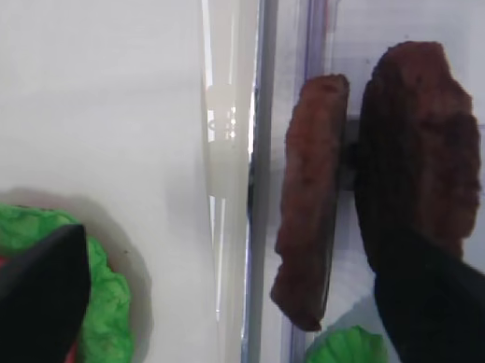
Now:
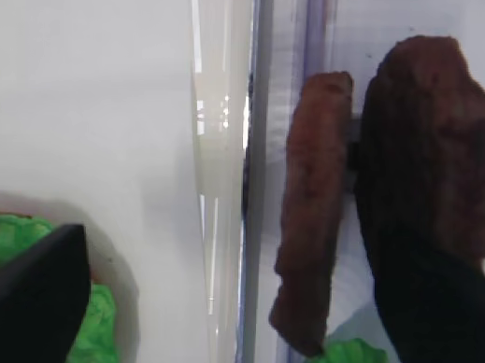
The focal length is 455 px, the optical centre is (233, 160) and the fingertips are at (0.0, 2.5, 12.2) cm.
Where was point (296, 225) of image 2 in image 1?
[294, 208]
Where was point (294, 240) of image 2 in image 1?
[292, 222]
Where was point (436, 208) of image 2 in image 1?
[419, 193]
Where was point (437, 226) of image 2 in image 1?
[420, 210]
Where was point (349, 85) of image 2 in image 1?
[343, 86]
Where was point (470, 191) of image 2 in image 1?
[447, 177]
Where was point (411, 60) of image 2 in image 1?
[400, 62]
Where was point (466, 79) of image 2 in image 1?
[446, 78]
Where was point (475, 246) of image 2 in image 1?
[453, 227]
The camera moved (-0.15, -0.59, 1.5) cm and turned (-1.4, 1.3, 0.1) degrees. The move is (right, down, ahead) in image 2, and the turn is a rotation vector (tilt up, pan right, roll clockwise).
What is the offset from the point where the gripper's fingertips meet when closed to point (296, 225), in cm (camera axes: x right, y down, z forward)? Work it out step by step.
In image 1: (294, 208)
Lens distortion: small
Without the rotation = (294, 208) rotated by (1.4, -1.3, -0.1) degrees = (283, 197)
Shift in y = 197 - 225 = -28 px
Pixels from centre = 197 - 160 = 37 px
Depth = (focal length * move down - pixels from centre * move ahead) / shift = (455 * (-0.59) - 37 * 1.5) / (-28) = (-268.45 - 55.5) / (-28) = -323.95 / (-28) = 11.6 cm
Right of the camera = (x - centre x) * depth / focal length = (296 - 233) * 11.6 / 455 = 1.6 cm
Down from the camera = (y - centre y) * depth / focal length = (225 - 160) * 11.6 / 455 = 1.7 cm
Offset = (right, down, depth) - fingertips = (1.6, 1.7, 11.6) - (0.0, 2.5, 12.2) = (1.6, -0.8, -0.6) cm
Between the fingers? maybe
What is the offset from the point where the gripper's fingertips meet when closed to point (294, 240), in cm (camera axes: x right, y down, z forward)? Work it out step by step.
In image 1: (292, 222)
Lens distortion: small
Without the rotation = (292, 222) rotated by (1.4, -1.3, -0.1) degrees = (281, 210)
Shift in y = 210 - 240 = -30 px
Pixels from centre = 210 - 160 = 50 px
Depth = (focal length * move down - pixels from centre * move ahead) / shift = (455 * (-0.59) - 50 * 1.5) / (-30) = (-268.45 - 75) / (-30) = -343.45 / (-30) = 11.4 cm
Right of the camera = (x - centre x) * depth / focal length = (294 - 233) * 11.4 / 455 = 1.5 cm
Down from the camera = (y - centre y) * depth / focal length = (240 - 160) * 11.4 / 455 = 2.0 cm
Offset = (right, down, depth) - fingertips = (1.5, 2.0, 11.4) - (0.0, 2.5, 12.2) = (1.5, -0.5, -0.8) cm
Between the fingers? yes
